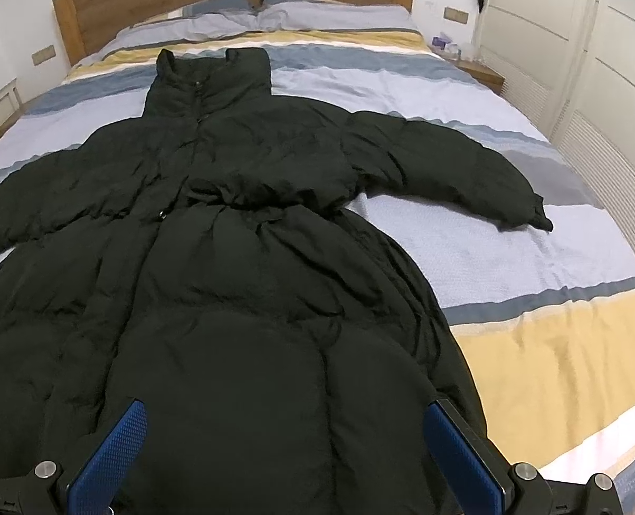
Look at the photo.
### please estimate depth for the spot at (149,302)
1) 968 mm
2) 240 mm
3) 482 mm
2

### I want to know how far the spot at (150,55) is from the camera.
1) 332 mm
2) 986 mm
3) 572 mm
2

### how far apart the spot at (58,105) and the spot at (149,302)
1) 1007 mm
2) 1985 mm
1

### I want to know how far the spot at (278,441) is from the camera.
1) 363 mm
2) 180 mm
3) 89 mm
2

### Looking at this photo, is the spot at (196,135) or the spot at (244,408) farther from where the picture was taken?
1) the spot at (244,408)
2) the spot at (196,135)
2

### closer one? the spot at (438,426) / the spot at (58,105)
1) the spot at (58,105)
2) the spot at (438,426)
2

